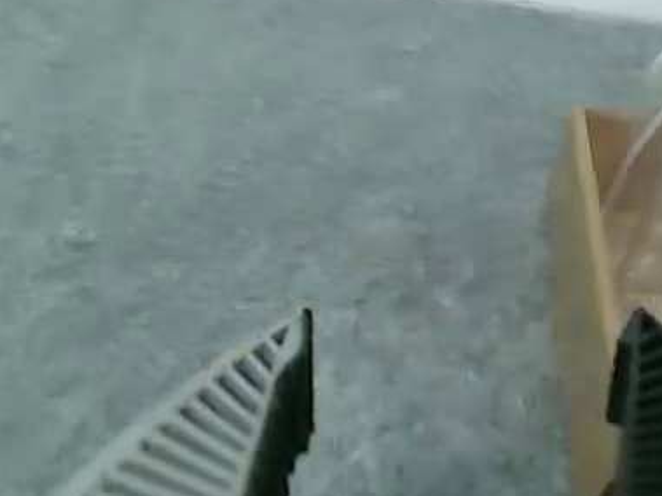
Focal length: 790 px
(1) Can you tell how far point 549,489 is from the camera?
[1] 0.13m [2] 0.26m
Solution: 2
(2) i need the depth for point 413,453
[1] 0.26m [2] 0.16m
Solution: 1
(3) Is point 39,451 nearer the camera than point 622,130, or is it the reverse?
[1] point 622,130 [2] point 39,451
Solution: 2
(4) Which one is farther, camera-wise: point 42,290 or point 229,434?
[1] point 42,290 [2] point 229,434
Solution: 1
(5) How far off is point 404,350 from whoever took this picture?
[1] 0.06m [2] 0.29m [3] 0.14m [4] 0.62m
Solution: 2
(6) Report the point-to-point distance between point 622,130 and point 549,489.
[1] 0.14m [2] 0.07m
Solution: 1
